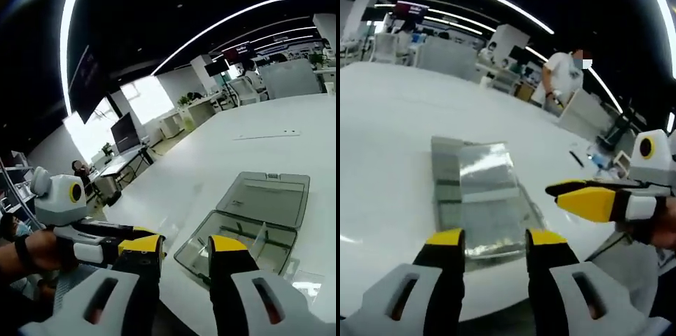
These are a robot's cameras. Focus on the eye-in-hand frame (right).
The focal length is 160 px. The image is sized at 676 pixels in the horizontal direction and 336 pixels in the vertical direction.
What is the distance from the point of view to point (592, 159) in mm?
948

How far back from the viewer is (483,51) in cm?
328.2

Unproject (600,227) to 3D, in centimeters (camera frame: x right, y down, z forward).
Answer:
(29.8, 19.0, 40.8)

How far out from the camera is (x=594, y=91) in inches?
161.14

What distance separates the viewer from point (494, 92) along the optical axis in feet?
3.401

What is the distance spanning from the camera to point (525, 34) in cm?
373.9

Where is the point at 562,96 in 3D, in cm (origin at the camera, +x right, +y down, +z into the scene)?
(57.0, -71.4, 139.7)

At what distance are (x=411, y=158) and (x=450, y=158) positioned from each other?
0.082m

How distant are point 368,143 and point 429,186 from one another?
17.1 cm

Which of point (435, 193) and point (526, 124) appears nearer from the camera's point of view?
point (435, 193)

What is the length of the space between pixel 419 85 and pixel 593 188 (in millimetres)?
740

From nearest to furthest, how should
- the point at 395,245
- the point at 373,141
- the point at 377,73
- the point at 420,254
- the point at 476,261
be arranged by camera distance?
the point at 420,254, the point at 395,245, the point at 476,261, the point at 373,141, the point at 377,73

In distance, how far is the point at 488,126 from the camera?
0.530m

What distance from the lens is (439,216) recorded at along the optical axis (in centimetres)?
17.1

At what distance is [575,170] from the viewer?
0.632 m

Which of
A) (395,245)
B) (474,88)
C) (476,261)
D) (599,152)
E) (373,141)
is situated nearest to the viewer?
(395,245)

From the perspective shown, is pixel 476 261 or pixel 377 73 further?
pixel 377 73

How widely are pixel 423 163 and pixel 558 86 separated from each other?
149.7 cm

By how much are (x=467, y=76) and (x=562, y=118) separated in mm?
834

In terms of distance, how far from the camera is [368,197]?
0.161 m

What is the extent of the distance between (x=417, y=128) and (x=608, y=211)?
0.407 metres

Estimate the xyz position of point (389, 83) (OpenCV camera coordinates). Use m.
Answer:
(-0.489, -0.357, 0.439)

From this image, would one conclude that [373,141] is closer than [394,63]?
Yes
